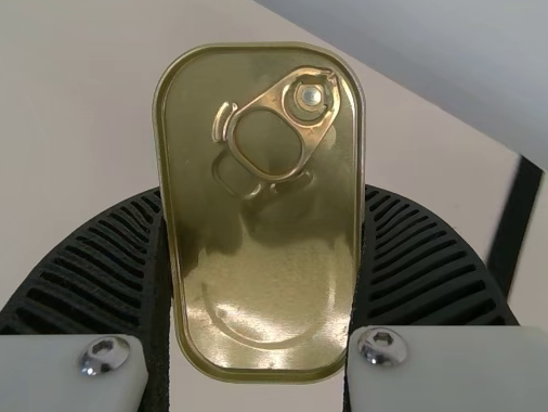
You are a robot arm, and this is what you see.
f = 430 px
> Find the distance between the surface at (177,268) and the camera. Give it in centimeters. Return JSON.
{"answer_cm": 11.0}
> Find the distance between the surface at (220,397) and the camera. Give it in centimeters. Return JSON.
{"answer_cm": 25.2}
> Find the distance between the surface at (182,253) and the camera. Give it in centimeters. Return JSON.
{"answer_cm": 10.9}
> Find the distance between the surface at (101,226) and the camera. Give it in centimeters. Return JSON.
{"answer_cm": 10.4}
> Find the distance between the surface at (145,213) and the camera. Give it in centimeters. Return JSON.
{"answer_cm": 11.1}
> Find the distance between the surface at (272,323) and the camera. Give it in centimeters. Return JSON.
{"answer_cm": 11.1}
